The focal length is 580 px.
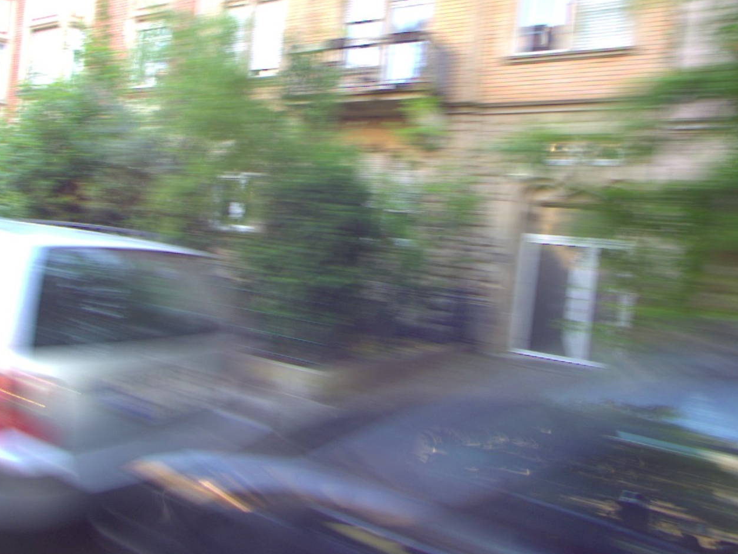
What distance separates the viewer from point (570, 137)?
4045mm

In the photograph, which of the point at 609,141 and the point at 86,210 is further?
the point at 86,210

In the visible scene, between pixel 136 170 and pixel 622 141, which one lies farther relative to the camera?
pixel 136 170

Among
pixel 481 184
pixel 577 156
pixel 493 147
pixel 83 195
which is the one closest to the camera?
pixel 493 147

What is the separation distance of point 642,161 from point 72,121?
821 centimetres

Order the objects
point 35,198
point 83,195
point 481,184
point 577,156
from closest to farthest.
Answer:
point 577,156
point 83,195
point 35,198
point 481,184

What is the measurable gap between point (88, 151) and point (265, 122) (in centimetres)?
274

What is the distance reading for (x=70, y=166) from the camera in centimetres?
789

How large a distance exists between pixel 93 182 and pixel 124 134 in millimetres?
916

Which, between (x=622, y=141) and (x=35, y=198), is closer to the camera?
(x=622, y=141)

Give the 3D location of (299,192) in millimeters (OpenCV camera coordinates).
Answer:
(-716, -827, 5895)

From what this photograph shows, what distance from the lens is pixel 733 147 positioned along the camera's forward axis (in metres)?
4.25

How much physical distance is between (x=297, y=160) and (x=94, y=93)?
114 inches

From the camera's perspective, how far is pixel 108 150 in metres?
7.24

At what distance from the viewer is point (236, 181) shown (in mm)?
6136

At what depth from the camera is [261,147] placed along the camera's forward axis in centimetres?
591

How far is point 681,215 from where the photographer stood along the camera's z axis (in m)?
4.73

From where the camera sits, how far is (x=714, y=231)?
471 cm

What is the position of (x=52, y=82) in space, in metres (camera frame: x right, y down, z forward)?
(-4.24, -2.50, 7.48)

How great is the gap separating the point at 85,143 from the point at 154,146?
1.10 meters

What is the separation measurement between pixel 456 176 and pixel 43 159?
722 centimetres

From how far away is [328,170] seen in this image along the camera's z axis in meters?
5.91

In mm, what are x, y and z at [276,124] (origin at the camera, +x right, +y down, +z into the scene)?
(-1011, -1590, 6226)
